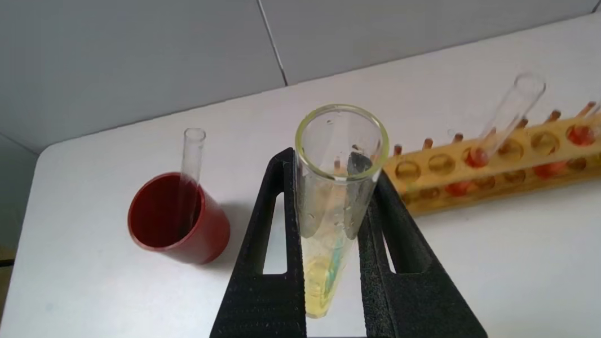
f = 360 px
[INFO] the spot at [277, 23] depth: 41.1 cm
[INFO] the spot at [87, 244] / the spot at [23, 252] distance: 9.5 cm
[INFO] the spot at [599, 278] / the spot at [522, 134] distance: 15.8 cm
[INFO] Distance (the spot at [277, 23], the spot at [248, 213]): 22.2 cm
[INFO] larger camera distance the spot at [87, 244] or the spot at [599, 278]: the spot at [87, 244]
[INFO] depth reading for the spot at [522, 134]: 32.6 cm
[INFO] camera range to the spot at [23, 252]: 46.8 cm
